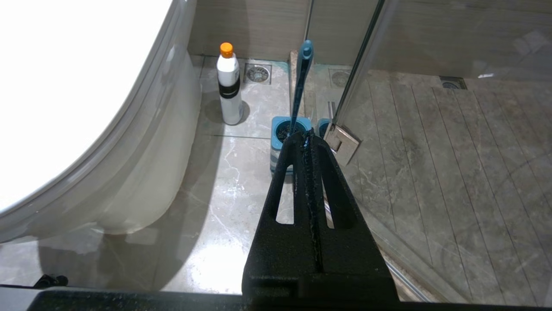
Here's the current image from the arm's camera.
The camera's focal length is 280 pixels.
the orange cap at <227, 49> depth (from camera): 69.6 centimetres
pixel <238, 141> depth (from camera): 87.8 centimetres
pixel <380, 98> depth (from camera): 41.2 centimetres
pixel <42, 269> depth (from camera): 66.1 centimetres
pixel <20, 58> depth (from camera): 39.2 centimetres
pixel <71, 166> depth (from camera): 33.5 centimetres
